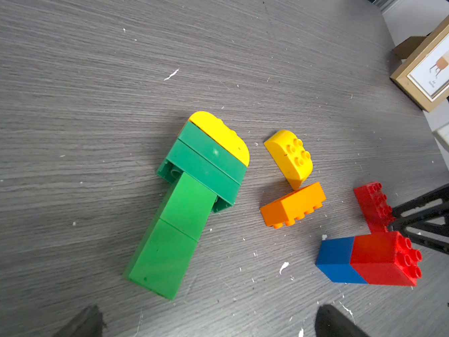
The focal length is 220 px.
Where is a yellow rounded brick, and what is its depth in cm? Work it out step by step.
Pixel: (293, 160)
Edges: (276, 133), (306, 178)
Size in the image = √((306 − 276)² + (178 − 133)²) = 54 px
Physical size ≈ 5.7 cm
Distance = focal length × physical size ÷ size in the image = 220 × 5.7 ÷ 54 = 23.2 cm
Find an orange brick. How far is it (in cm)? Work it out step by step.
Pixel: (289, 209)
Edges: (265, 222), (324, 193)
Size in the image = √((324 − 265)² + (222 − 193)²) = 66 px
Physical size ≈ 6.7 cm
Distance = focal length × physical size ÷ size in the image = 220 × 6.7 ÷ 66 = 22.3 cm
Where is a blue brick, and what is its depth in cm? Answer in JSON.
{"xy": [336, 251], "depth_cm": 23.5}
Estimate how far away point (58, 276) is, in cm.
14.0
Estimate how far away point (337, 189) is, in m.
0.30
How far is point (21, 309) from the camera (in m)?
0.13
